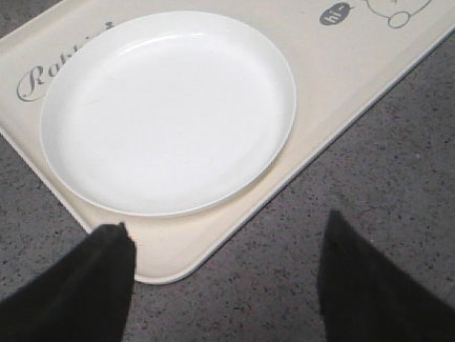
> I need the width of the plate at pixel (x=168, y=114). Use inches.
7.1 in
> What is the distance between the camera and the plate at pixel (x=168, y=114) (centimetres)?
38.1 cm
